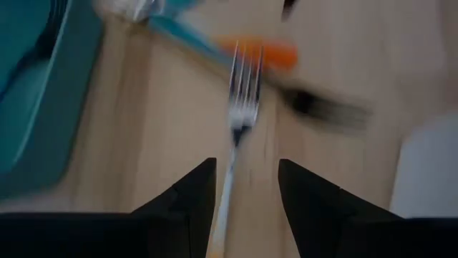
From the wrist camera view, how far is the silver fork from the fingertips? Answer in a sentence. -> Measured at the fingertips, my distance to the silver fork is 95 millimetres.
